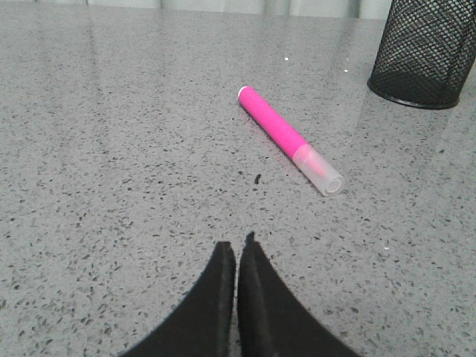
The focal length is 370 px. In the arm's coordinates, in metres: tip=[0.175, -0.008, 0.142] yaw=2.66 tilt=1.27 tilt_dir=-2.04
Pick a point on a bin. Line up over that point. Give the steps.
Bin: pixel (425, 54)
Spot straight below the gripper: (235, 337)
Error right in the image: about 0.154 m
Error up in the image: about 0.225 m
Image right, in the arm's axes = (cos(yaw), sin(yaw)) = (cos(2.66), sin(2.66)) = (-0.886, 0.463)
Image up, in the arm's axes = (-sin(yaw), cos(yaw)) = (-0.463, -0.886)
Move = error right * image right + error up * image up = 0.154 * (-0.886, 0.463) + 0.225 * (-0.463, -0.886) = (-0.241, -0.128) m
Target = tip + move = (0.175, -0.008) + (-0.241, -0.128) = (-0.066, -0.136) m
Length of the move = sqrt((-0.241)^2 + (-0.128)^2) = 0.273 m
Lined up already (within 0.02 m)? 0.273 >= 0.02, so no
